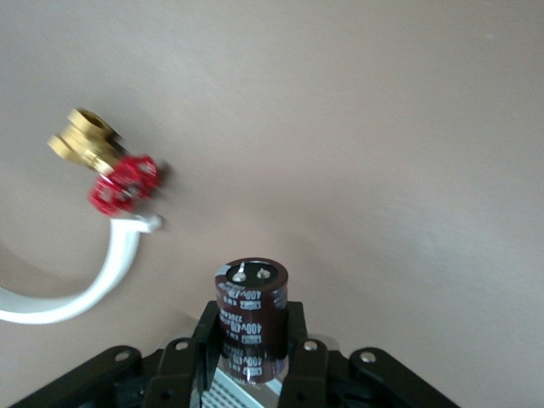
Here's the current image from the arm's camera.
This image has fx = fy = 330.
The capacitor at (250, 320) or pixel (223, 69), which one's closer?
capacitor at (250, 320)
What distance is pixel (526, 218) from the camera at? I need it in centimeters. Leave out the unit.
26.1
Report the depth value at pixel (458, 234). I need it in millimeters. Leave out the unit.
264
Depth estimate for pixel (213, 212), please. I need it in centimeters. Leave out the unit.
26.2
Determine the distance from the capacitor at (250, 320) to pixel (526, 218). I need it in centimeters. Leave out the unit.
25.2
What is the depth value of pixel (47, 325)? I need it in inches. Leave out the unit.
11.1
